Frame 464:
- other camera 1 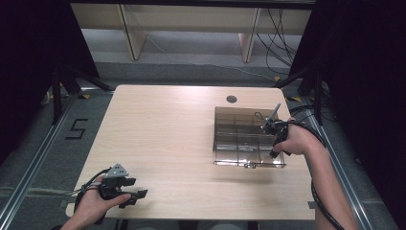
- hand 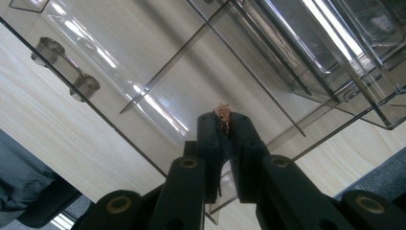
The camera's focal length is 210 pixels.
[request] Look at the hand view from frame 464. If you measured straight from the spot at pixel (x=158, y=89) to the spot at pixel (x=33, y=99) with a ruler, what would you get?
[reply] 12.1 cm
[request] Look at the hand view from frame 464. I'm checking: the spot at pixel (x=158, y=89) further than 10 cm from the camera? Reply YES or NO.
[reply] YES
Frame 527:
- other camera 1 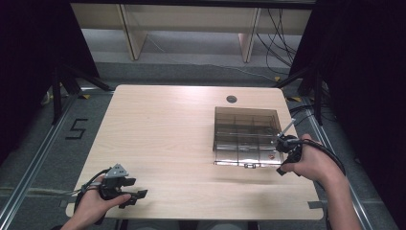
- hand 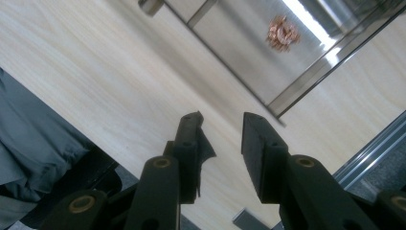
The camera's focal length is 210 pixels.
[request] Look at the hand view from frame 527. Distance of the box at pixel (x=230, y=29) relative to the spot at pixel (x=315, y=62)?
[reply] 8.7 cm
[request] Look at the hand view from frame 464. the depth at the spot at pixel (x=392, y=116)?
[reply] 8.2 cm
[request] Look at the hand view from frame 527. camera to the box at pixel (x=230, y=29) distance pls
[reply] 19.1 cm
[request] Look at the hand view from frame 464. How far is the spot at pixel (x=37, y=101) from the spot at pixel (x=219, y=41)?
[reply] 18.1 cm
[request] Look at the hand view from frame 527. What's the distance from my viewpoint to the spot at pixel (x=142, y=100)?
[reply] 20.5 cm
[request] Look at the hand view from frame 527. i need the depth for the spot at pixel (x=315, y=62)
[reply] 19.7 cm
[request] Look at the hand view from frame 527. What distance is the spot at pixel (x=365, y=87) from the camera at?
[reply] 20.1 cm
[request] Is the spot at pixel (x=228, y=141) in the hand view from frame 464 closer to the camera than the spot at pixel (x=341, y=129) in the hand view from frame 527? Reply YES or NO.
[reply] YES
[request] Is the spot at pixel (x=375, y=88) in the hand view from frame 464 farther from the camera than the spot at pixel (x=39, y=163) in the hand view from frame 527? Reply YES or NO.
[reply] NO
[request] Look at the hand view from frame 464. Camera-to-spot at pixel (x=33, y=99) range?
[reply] 19.6 cm
